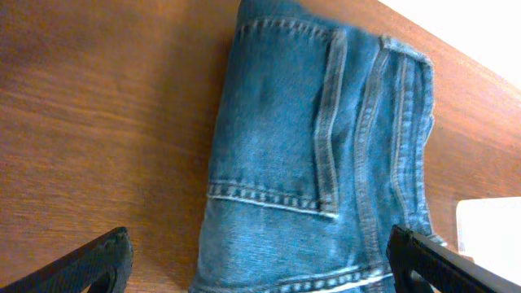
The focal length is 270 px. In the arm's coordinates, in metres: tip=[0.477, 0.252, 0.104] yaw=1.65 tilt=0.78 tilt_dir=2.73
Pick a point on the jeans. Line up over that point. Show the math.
Jeans: at (326, 119)
Where the gripper would land: (208, 225)
Error right in the picture ≈ 0.089 m
Error up in the picture ≈ 0.079 m
Picture right, in the arm's axes = (cos(yaw), sin(yaw)) = (cos(1.65), sin(1.65)) = (-0.079, 0.997)
Picture up, in the arm's axes = (-sin(yaw), cos(yaw)) = (-0.997, -0.079)
Move = error right × picture right + error up × picture up = 0.089 × (-0.079, 0.997) + 0.079 × (-0.997, -0.079) = (-0.086, 0.082) m
Goal = tip + move = (0.477, 0.252) + (-0.086, 0.082) = (0.391, 0.334) m
Length of the move = √((-0.086)² + 0.082²) = 0.119 m
Lined up to begin with (within 0.02 m)? 0.119 ≥ 0.02, so no
